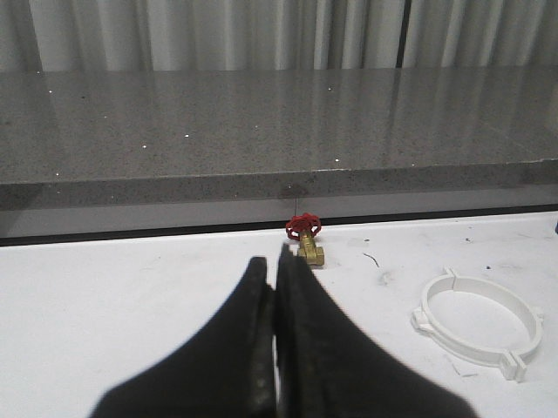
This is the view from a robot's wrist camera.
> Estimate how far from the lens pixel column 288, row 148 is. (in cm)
About 67.5 centimeters.
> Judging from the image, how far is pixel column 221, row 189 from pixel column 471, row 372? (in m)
About 0.370 meters.
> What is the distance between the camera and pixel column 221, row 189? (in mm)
About 602 millimeters.
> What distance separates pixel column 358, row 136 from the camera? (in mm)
About 727 millimeters.
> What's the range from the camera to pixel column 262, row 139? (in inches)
About 27.9 inches.
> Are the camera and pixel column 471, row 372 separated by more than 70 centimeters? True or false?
False.
